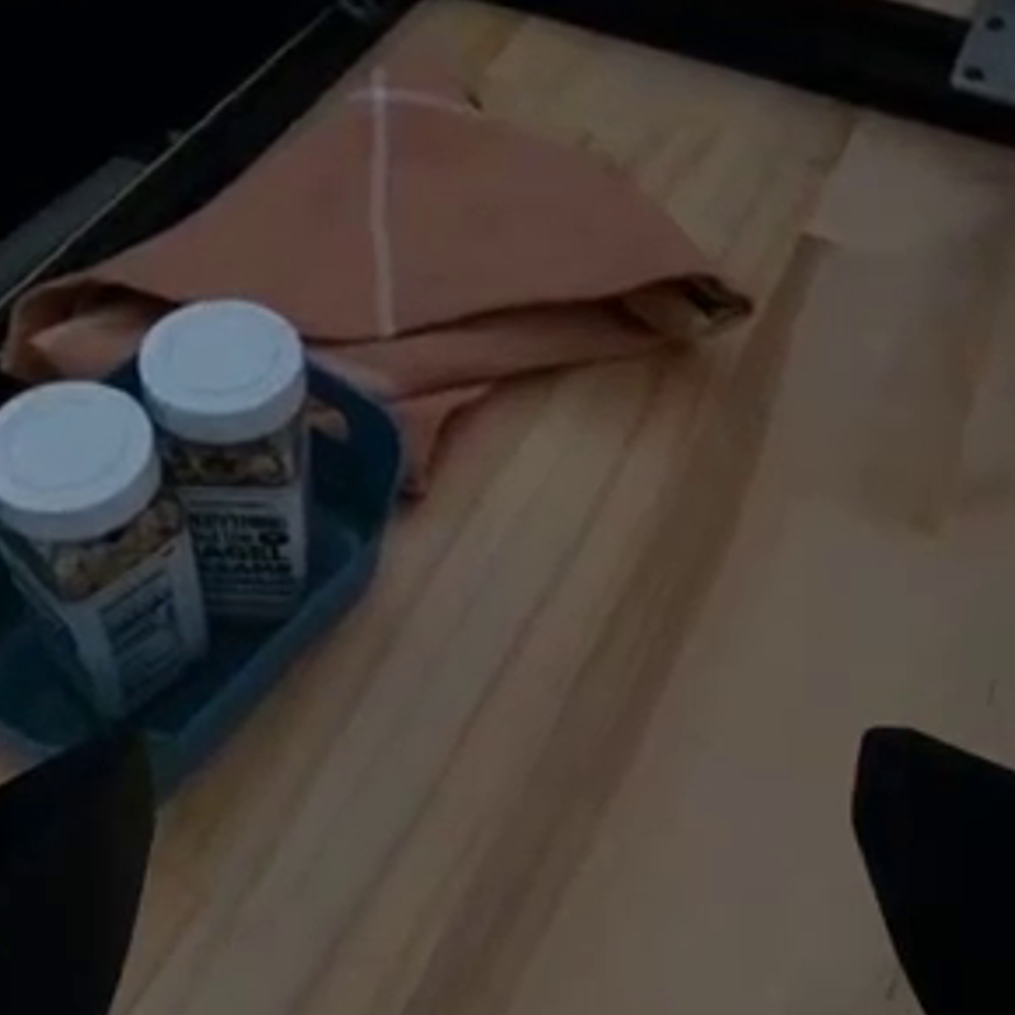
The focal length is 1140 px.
Input: Poking the white-lid jar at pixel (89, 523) so it moves toward the image's vertical centre line: left or right side?
Output: Left
Input: In a top-to-bottom list of what's in the photo, would the white-lid jar be placed ahead of the lid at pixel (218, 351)?
Output: No
Input: Is it true that the white-lid jar is anywhere but the right half of the image?
Output: Yes
